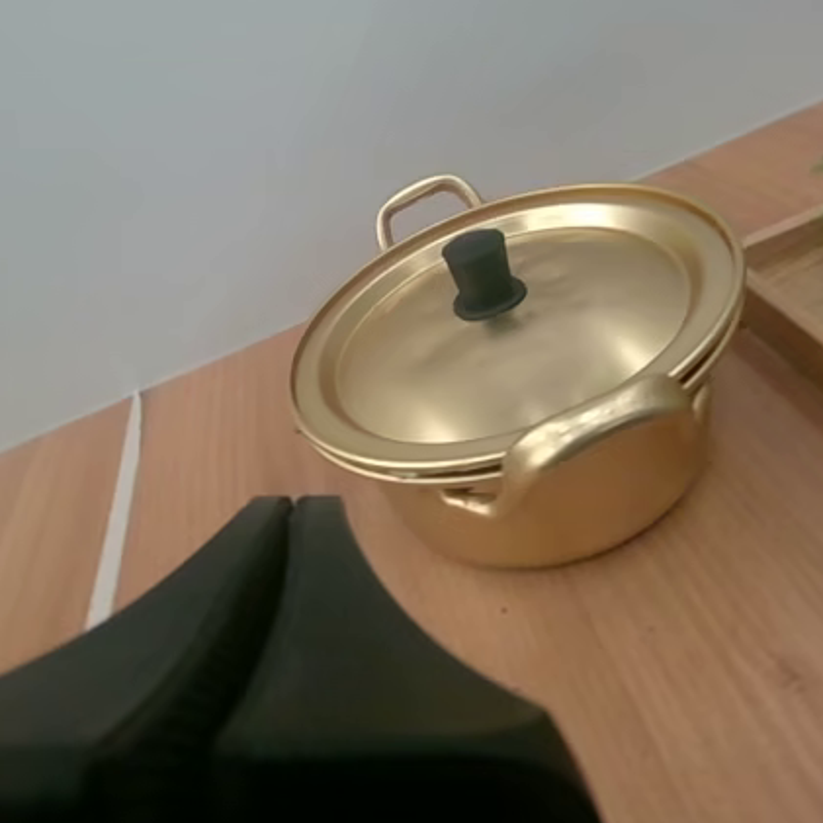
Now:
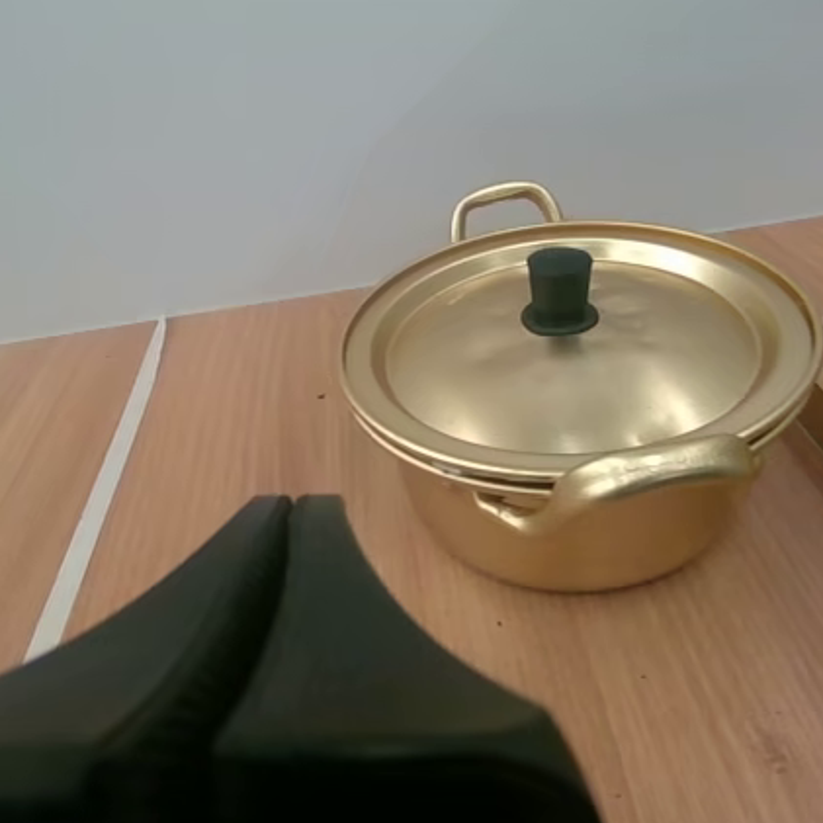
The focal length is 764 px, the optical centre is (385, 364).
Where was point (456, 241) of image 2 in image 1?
[383, 251]
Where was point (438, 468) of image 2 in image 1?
[396, 475]
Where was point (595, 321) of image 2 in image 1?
[523, 294]
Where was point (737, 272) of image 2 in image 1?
[652, 210]
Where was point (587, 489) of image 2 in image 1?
[530, 461]
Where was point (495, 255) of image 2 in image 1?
[419, 255]
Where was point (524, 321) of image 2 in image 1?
[457, 312]
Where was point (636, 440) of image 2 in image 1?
[578, 400]
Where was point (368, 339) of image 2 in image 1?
[314, 369]
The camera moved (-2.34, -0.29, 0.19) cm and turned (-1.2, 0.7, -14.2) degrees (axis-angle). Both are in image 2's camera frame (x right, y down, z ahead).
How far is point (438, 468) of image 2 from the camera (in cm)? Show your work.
Match in image 1: (396, 475)
Lens distortion: small
Corrected for the turn = (396, 475) rotated by (1.2, -0.7, 14.2) degrees = (361, 457)
Parallax in x = 361 − 438 = -77 px
Pixels from centre = 361 − 385 = -24 px
Depth = (focal length × move right − pixels from centre × move ahead) ÷ parallax = (764 × (-2.34) − (-24) × 0.19) ÷ (-77) = (-1787.76 − (-4.56)) ÷ (-77) = -1783.2 ÷ (-77) = 23.2 cm
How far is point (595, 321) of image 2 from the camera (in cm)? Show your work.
Match in image 1: (523, 294)
Lens distortion: small
Corrected for the turn = (523, 294) rotated by (1.2, -0.7, 14.2) degrees = (529, 313)
Parallax in x = 529 − 595 = -66 px
Pixels from centre = 529 − 385 = 144 px
Depth = (focal length × move right − pixels from centre × move ahead) ÷ parallax = (764 × (-2.34) − 144 × 0.19) ÷ (-66) = (-1787.76 − 27.36) ÷ (-66) = -1815.12 ÷ (-66) = 27.5 cm
